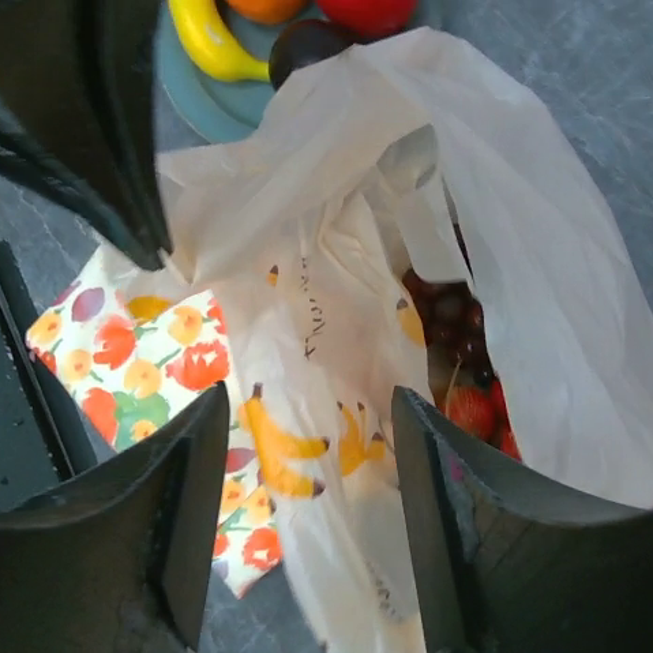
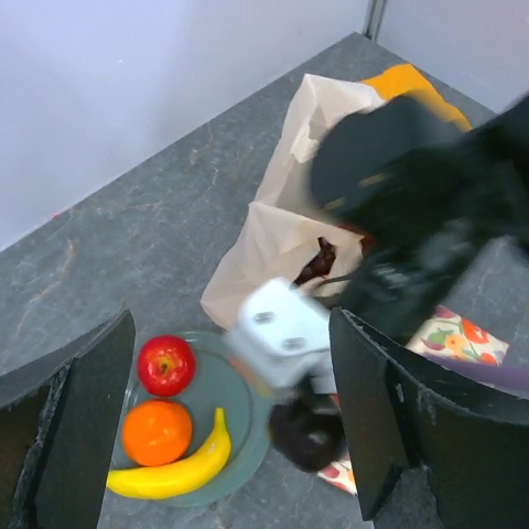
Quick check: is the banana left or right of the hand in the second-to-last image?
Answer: left
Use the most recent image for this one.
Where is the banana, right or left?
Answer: left
